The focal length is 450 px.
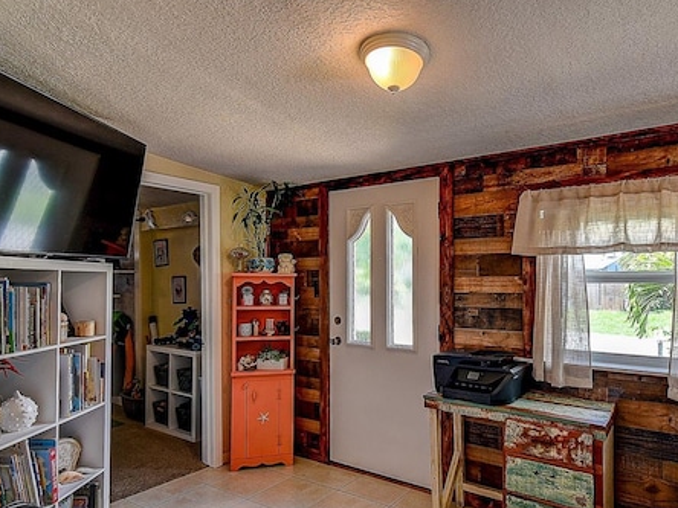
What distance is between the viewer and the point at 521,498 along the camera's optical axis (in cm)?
209

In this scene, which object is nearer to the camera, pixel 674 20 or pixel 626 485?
pixel 674 20

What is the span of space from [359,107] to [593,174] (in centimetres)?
139

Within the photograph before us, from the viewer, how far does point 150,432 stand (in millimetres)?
4379

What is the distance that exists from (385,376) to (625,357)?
5.17ft

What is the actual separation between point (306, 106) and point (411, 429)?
222 cm

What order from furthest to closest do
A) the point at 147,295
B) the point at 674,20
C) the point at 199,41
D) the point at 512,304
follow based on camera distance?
1. the point at 147,295
2. the point at 512,304
3. the point at 199,41
4. the point at 674,20

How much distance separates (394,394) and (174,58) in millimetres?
2426

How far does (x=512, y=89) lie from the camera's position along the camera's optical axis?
189cm

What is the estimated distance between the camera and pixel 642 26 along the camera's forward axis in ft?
4.53

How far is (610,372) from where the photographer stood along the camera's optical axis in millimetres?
2300

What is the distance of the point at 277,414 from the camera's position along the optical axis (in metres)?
3.47

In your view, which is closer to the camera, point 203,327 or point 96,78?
point 96,78

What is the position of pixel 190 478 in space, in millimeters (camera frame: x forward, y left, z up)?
(3301, 1069, -1641)

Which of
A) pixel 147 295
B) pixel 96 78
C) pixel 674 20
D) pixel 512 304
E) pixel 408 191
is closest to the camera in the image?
pixel 674 20

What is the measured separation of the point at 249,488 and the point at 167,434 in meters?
1.58

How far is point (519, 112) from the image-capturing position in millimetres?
2126

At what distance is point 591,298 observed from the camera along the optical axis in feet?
7.98

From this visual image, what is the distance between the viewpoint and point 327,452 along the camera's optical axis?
137 inches

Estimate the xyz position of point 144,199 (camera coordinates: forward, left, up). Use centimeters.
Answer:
(462, 186, 52)

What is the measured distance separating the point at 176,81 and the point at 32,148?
675 mm

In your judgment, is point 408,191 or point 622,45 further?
point 408,191

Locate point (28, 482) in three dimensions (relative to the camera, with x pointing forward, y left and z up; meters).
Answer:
(2.02, 1.32, -0.99)
